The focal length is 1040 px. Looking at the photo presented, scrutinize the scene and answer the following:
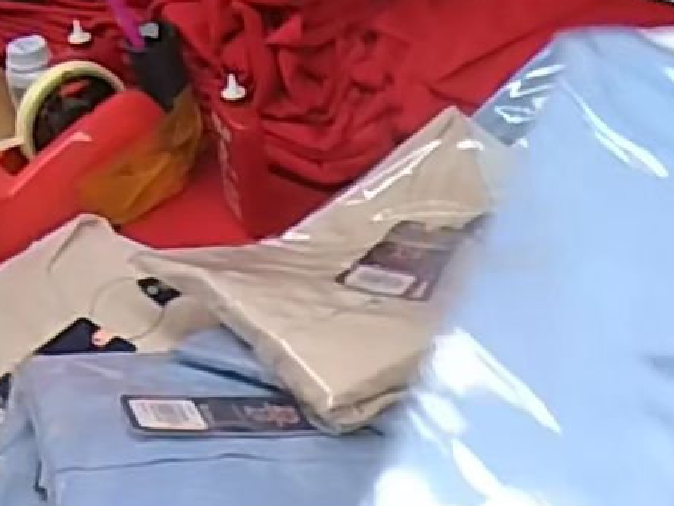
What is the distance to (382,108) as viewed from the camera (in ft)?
2.525

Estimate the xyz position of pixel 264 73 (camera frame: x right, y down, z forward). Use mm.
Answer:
(-55, -136, 786)

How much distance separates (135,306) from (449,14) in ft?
1.006

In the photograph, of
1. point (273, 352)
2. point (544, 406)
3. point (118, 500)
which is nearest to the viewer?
point (544, 406)

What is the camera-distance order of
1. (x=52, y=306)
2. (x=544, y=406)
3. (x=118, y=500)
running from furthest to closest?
(x=52, y=306) → (x=118, y=500) → (x=544, y=406)

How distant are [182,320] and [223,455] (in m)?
0.219

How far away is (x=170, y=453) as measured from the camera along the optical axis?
0.463 metres

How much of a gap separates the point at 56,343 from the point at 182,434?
0.191m

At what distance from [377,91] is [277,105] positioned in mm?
82

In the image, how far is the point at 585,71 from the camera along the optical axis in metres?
0.358

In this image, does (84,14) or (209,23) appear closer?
(209,23)

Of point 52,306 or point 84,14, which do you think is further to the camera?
point 84,14

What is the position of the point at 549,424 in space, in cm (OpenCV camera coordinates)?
(5.2, 4.2, 25.9)

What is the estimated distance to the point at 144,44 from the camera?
78.9 cm

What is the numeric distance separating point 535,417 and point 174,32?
61.1cm

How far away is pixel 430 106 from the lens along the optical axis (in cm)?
73.6

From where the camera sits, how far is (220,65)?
0.789 metres

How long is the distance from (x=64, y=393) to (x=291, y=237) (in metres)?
0.223

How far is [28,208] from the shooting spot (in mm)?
740

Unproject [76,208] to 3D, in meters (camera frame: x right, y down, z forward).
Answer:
(-0.191, -0.033, 0.760)

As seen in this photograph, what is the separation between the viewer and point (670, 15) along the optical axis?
73.1cm

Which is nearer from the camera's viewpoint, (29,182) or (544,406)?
(544,406)

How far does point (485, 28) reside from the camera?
2.374 feet
